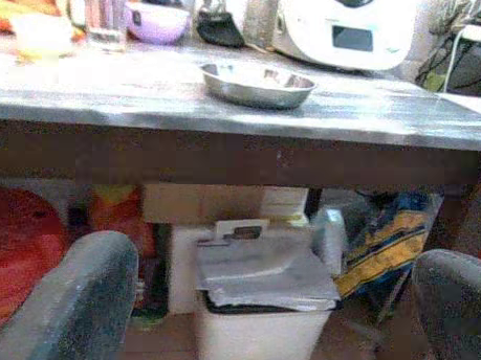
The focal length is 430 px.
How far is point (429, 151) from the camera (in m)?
0.571
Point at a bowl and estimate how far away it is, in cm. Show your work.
Position in the image: (271, 95)
Edges: (205, 78), (310, 93)
Span in the image = √((310 − 205)² + (93 − 78)²) = 106 px
True span ≈ 12.9 cm
Depth = focal length × true span / span in the image = 430 × 12.9 / 106 = 52.3 cm
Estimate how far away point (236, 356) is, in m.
1.029
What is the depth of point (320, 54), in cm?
84.2
